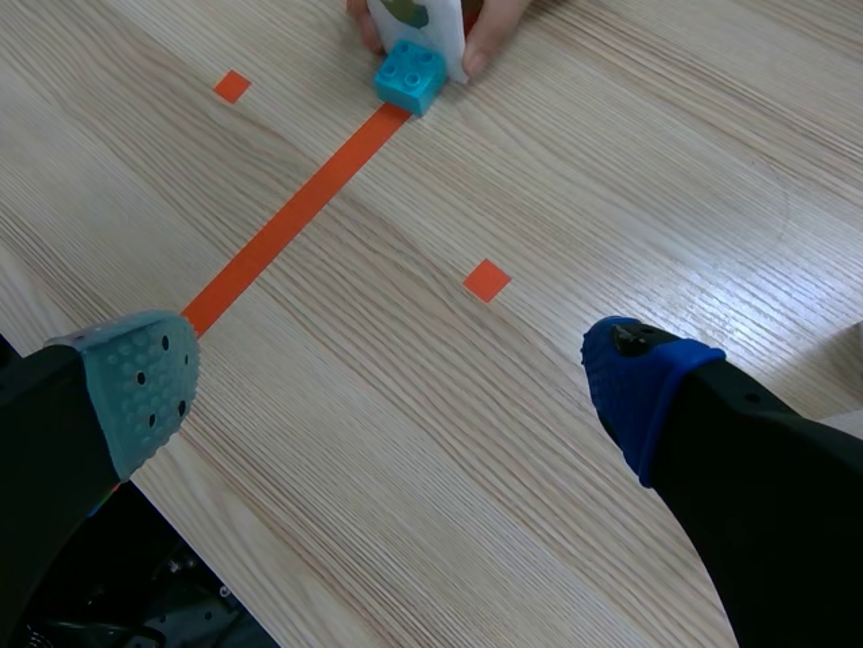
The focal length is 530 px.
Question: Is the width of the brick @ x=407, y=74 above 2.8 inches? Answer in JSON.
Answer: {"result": false}

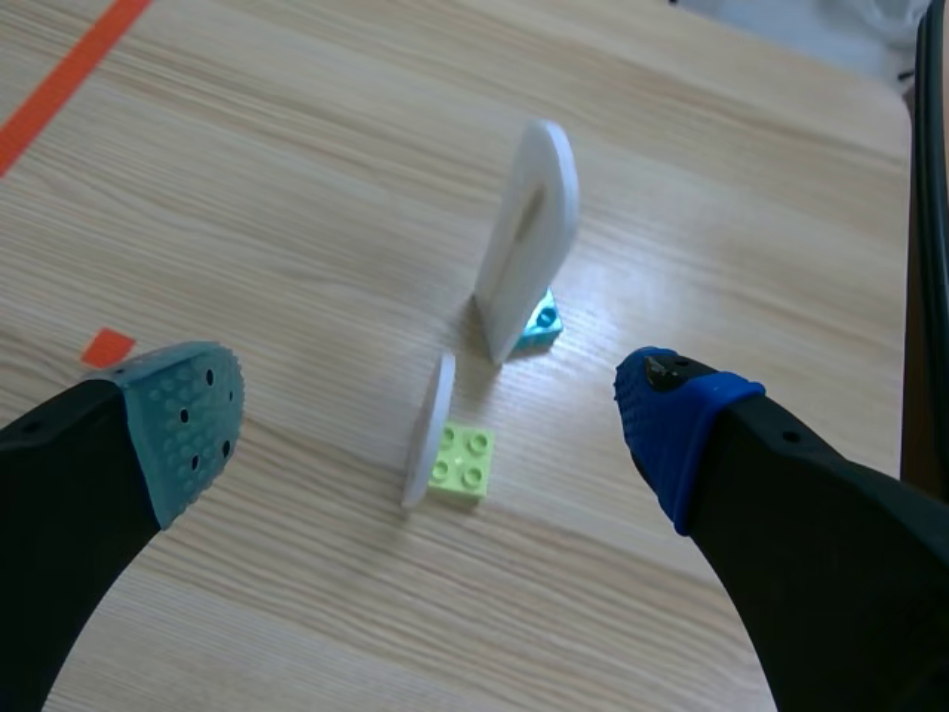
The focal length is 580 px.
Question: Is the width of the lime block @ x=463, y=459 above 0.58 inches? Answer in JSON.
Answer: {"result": true}

